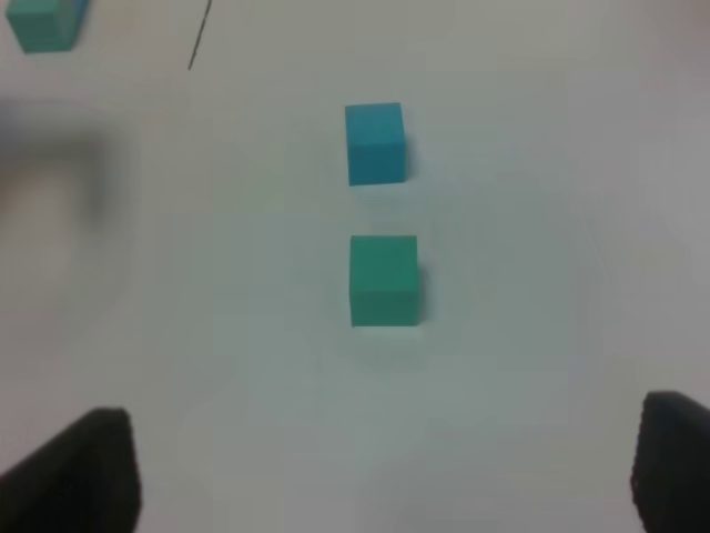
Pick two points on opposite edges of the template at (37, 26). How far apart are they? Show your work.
Actual size ≈ 5.8 cm
Opposite edges: (11, 26), (81, 26)
Size in the image = 81 − 11 = 70 px
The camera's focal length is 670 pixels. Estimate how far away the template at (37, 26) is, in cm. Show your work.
Depth = focal length × actual size / size in the image = 670 × 5.8 / 70 = 55.5 cm
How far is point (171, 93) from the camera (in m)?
0.551
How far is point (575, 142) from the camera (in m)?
0.514
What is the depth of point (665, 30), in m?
0.604
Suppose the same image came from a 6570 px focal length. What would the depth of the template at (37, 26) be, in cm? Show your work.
Depth = focal length × actual size / size in the image = 6570 × 5.8 / 70 = 544.4 cm
